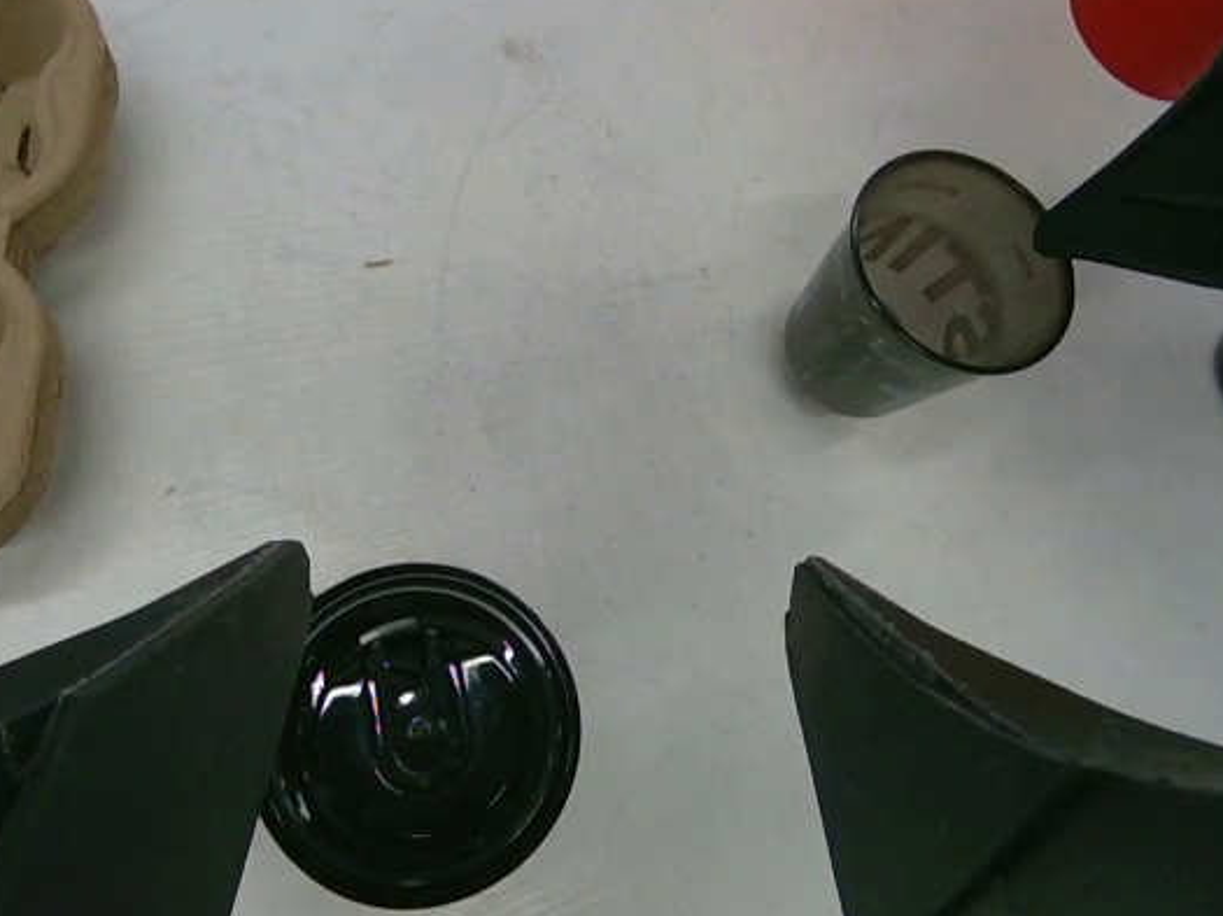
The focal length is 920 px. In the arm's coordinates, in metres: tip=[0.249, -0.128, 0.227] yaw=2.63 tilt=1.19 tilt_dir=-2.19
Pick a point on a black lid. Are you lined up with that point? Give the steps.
Black lid: pixel (432, 728)
Where the gripper would land if it went straight down: (453, 646)
Offset right in the image ≈ -0.004 m
Offset up in the image ≈ -0.023 m
Image right, in the arm's axes = (cos(yaw), sin(yaw)) = (cos(2.63), sin(2.63)) = (-0.872, 0.490)
Image up, in the arm's axes = (-sin(yaw), cos(yaw)) = (-0.490, -0.872)
Move = offset right × image right + offset up × image up = -0.004 × (-0.872, 0.490) + (-0.023) × (-0.490, -0.872) = (0.015, 0.018) m
New position = tip + move = (0.249, -0.128) + (0.015, 0.018) = (0.264, -0.110) m
Distance to move = √(0.015² + 0.018²) = 0.023 m
Lined up (within 0.02 m)? 0.023 ≥ 0.02, so no
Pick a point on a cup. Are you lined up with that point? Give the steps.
Cup: pixel (935, 292)
Where the gripper would land if it went straight down: (453, 646)
Offset right in the image ≈ 0.186 m
Offset up in the image ≈ 0.146 m
Image right, in the arm's axes = (cos(yaw), sin(yaw)) = (cos(2.63), sin(2.63)) = (-0.872, 0.490)
Image up, in the arm's axes = (-sin(yaw), cos(yaw)) = (-0.490, -0.872)
Move = offset right × image right + offset up × image up = 0.186 × (-0.872, 0.490) + 0.146 × (-0.490, -0.872) = (-0.234, -0.036) m
New position = tip + move = (0.249, -0.128) + (-0.234, -0.036) = (0.015, -0.164) m
Distance to move = √((-0.234)² + (-0.036)²) = 0.237 m
Lined up (within 0.02 m)? 0.237 ≥ 0.02, so no
